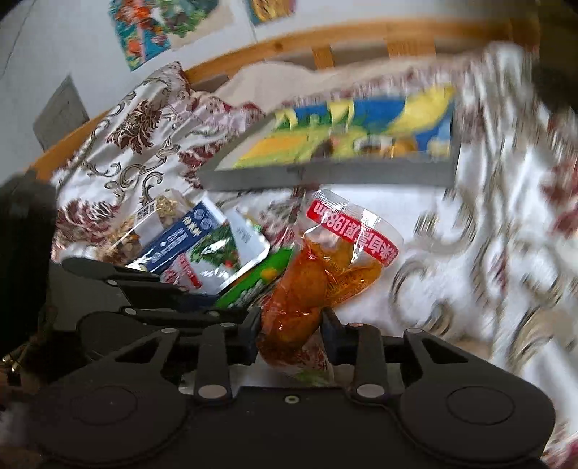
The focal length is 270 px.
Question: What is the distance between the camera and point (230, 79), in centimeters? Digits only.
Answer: 65.8

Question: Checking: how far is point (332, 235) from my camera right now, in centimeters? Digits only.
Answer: 14.2

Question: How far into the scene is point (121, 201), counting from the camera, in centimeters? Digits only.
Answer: 44.4

